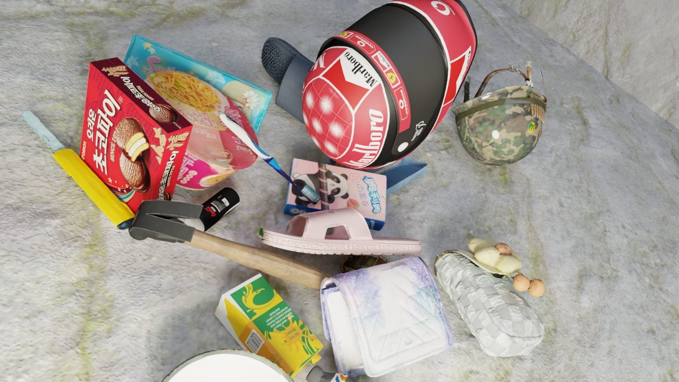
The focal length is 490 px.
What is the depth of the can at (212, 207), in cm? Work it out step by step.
Opposite edges: (188, 225), (237, 192)
True size ≈ 8.0 cm
Apparent size = √((237 − 188)² + (225 − 192)²) = 59 px
Distance from the camera = focal length × true size ÷ apparent size = 490 × 8.0 ÷ 59 = 66.4 cm
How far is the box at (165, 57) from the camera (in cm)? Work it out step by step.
Opposite edges: (127, 50), (265, 113)
True size ≈ 25.5 cm
Apparent size = √((265 − 127)² + (113 − 50)²) = 152 px
Distance from the camera = focal length × true size ÷ apparent size = 490 × 25.5 ÷ 152 = 82.2 cm
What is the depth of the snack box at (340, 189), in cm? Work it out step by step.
Opposite edges: (288, 187), (386, 204)
True size ≈ 15.3 cm
Apparent size = √((386 − 288)² + (204 − 187)²) = 99 px
Distance from the camera = focal length × true size ÷ apparent size = 490 × 15.3 ÷ 99 = 75.7 cm
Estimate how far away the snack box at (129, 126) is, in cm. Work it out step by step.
Opposite edges: (133, 71), (133, 212)
True size ≈ 17.2 cm
Apparent size = 212 − 71 = 141 px
Distance from the camera = focal length × true size ÷ apparent size = 490 × 17.2 ÷ 141 = 59.8 cm
